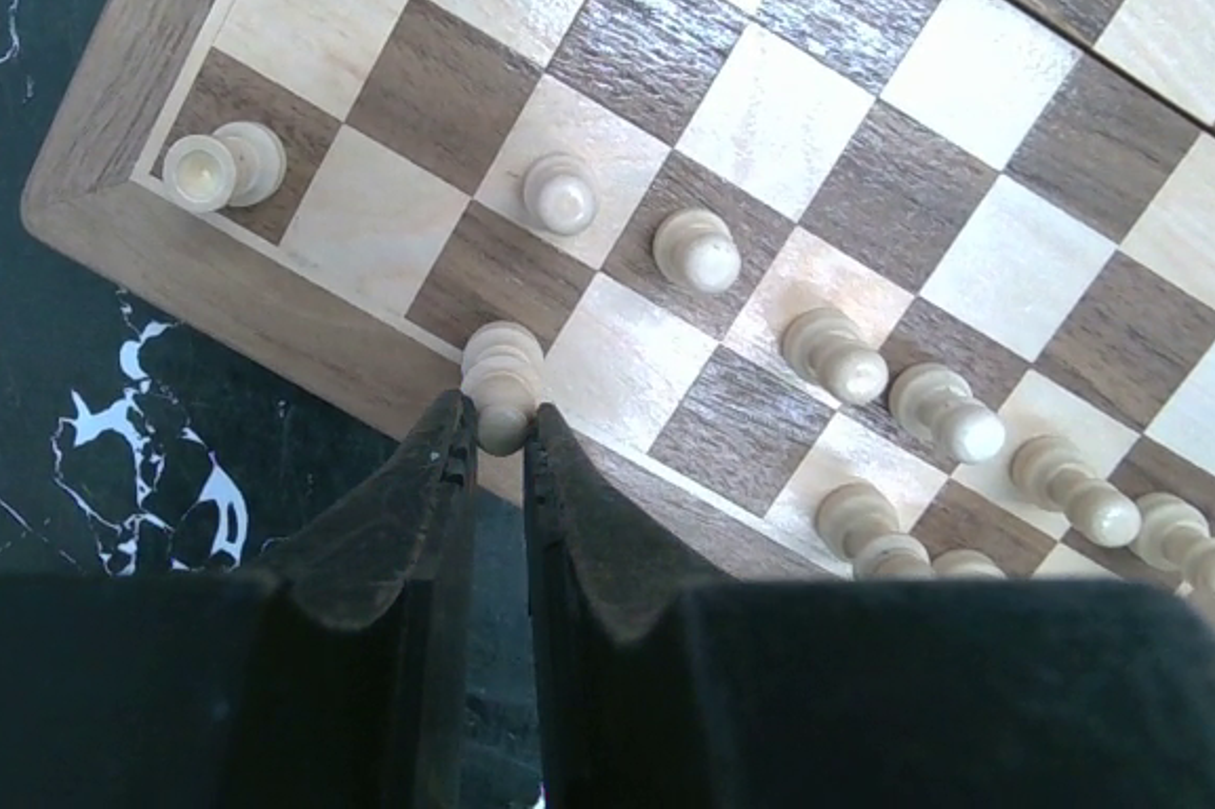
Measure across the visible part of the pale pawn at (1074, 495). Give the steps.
Physical size ≈ 2.9 cm
Edge pixels: (1022, 445), (1125, 544)
Apparent size = √((1125 - 1022)² + (544 - 445)²) = 143 px
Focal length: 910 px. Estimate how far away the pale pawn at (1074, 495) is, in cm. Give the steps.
Depth = focal length · physical size / apparent size = 910 · 2.9 / 143 = 18.5 cm
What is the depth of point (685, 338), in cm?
19.5
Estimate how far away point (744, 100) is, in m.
0.184
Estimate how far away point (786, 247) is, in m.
0.191
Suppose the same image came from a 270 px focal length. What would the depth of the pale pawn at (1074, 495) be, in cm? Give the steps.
Depth = focal length · physical size / apparent size = 270 · 2.9 / 143 = 5.5 cm
